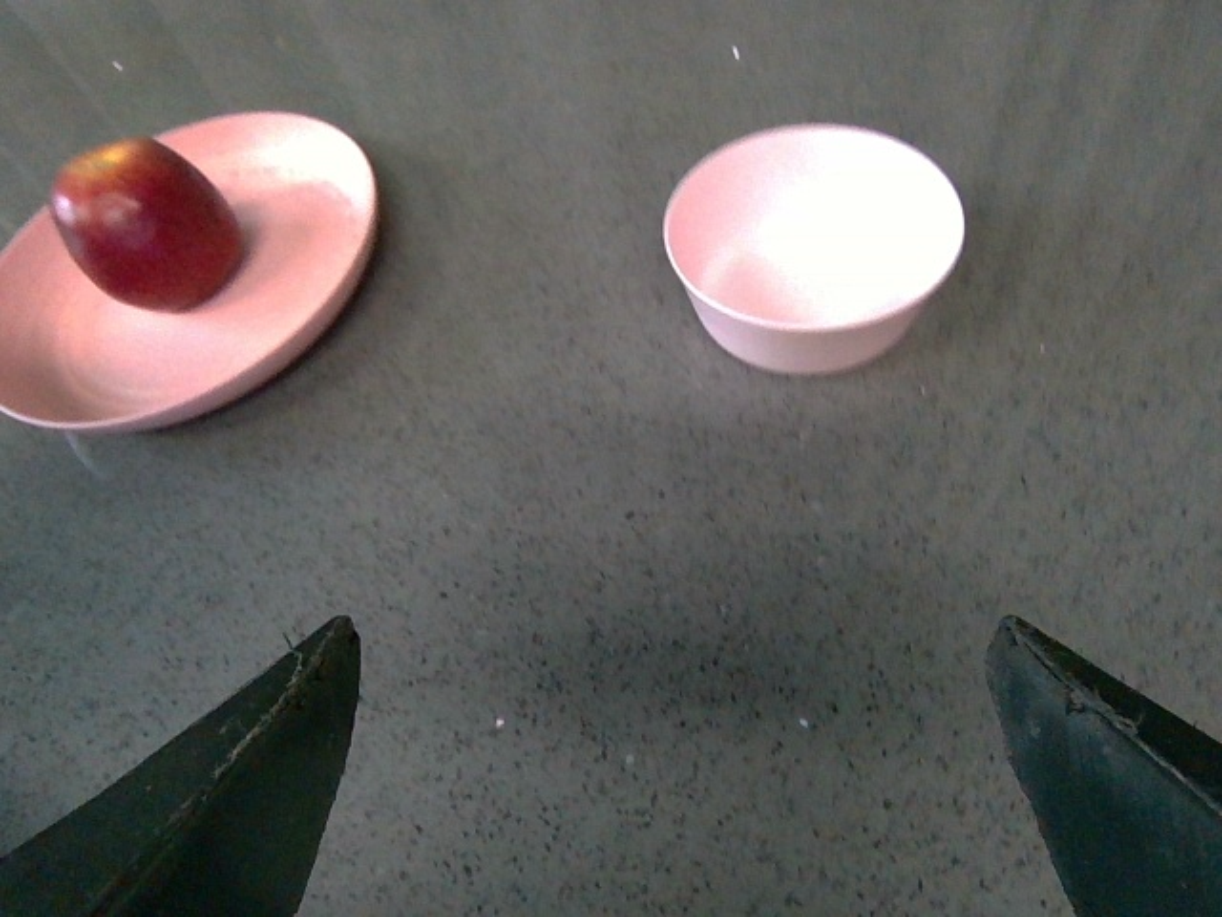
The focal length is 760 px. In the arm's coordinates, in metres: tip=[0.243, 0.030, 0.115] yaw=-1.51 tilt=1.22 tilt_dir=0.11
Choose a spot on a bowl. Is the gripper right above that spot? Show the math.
Bowl: pixel (812, 237)
Spot straight below the gripper: (710, 894)
Error right in the image: about 0.071 m
Error up in the image: about 0.273 m
Image right, in the arm's axes = (cos(yaw), sin(yaw)) = (cos(-1.51), sin(-1.51)) = (0.061, -0.998)
Image up, in the arm's axes = (-sin(yaw), cos(yaw)) = (0.998, 0.061)
Move = error right * image right + error up * image up = 0.071 * (0.061, -0.998) + 0.273 * (0.998, 0.061) = (0.277, -0.054) m
New position = tip + move = (0.243, 0.030) + (0.277, -0.054) = (0.520, -0.024) m
Length of the move = sqrt(0.277^2 + (-0.054)^2) = 0.282 m
Lined up (within 0.02 m)? 0.282 >= 0.02, so no
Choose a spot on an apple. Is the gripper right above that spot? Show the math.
Apple: pixel (149, 230)
Spot straight below the gripper: (710, 894)
Error right in the image: about -0.248 m
Error up in the image: about 0.275 m
Image right, in the arm's axes = (cos(yaw), sin(yaw)) = (cos(-1.51), sin(-1.51)) = (0.061, -0.998)
Image up, in the arm's axes = (-sin(yaw), cos(yaw)) = (0.998, 0.061)
Move = error right * image right + error up * image up = -0.248 * (0.061, -0.998) + 0.275 * (0.998, 0.061) = (0.259, 0.264) m
New position = tip + move = (0.243, 0.030) + (0.259, 0.264) = (0.502, 0.294) m
Length of the move = sqrt(0.259^2 + 0.264^2) = 0.370 m
Lined up (within 0.02 m)? 0.370 >= 0.02, so no
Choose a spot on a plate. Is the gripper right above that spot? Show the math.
Plate: pixel (90, 363)
Spot straight below the gripper: (710, 894)
Error right in the image: about -0.299 m
Error up in the image: about 0.241 m
Image right, in the arm's axes = (cos(yaw), sin(yaw)) = (cos(-1.51), sin(-1.51)) = (0.061, -0.998)
Image up, in the arm's axes = (-sin(yaw), cos(yaw)) = (0.998, 0.061)
Move = error right * image right + error up * image up = -0.299 * (0.061, -0.998) + 0.241 * (0.998, 0.061) = (0.222, 0.313) m
New position = tip + move = (0.243, 0.030) + (0.222, 0.313) = (0.465, 0.343) m
Length of the move = sqrt(0.222^2 + 0.313^2) = 0.384 m
Lined up (within 0.02 m)? 0.384 >= 0.02, so no
